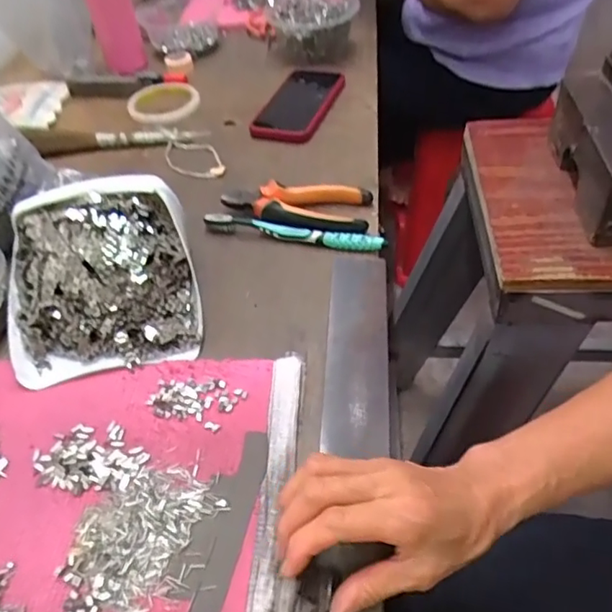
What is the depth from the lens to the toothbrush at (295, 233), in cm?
55.8
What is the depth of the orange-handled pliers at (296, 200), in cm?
58.0
